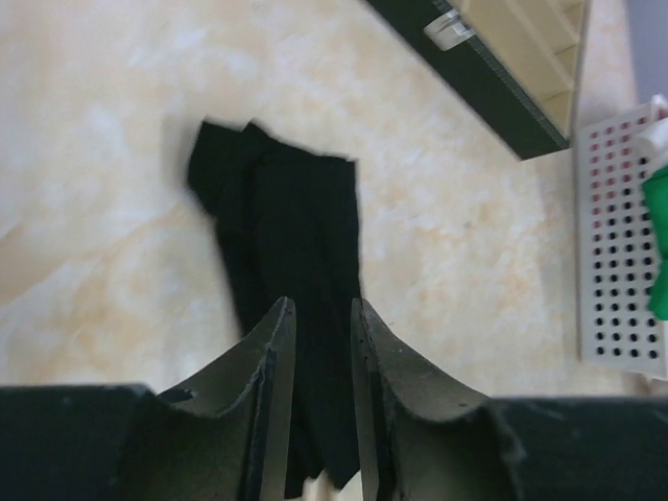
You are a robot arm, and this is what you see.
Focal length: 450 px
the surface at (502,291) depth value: 16 inches.
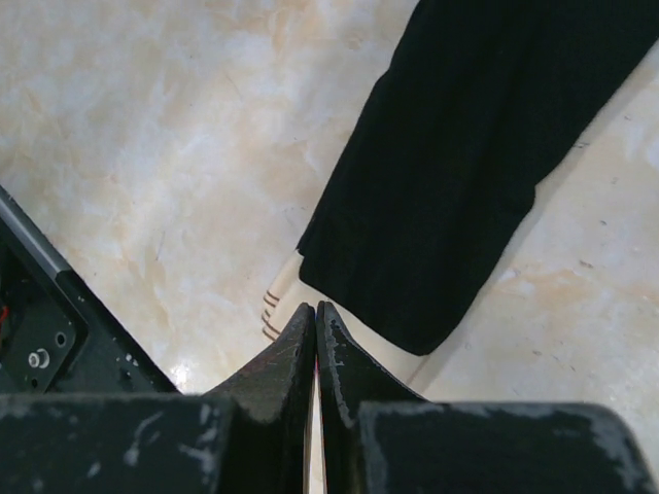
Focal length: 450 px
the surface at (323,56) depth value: 9 inches.
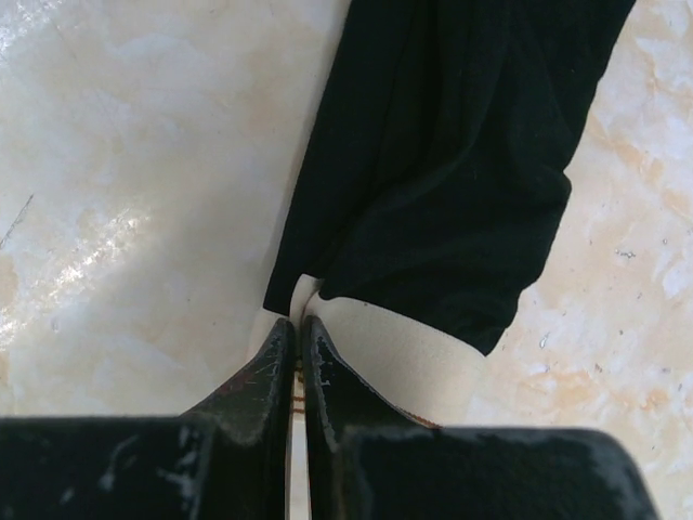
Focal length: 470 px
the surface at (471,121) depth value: 6 inches.
